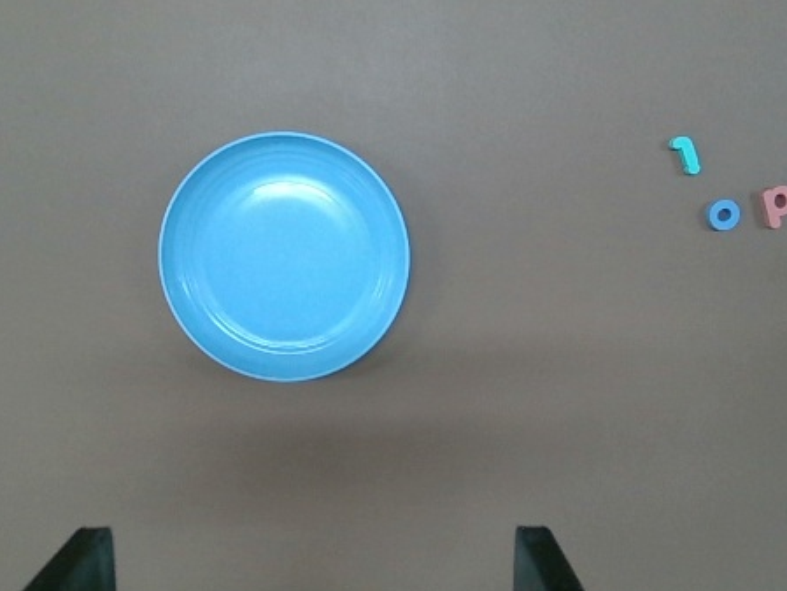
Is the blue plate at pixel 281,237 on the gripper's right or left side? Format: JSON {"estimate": "left"}
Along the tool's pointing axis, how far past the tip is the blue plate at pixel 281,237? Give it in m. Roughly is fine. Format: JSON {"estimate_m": 0.39}
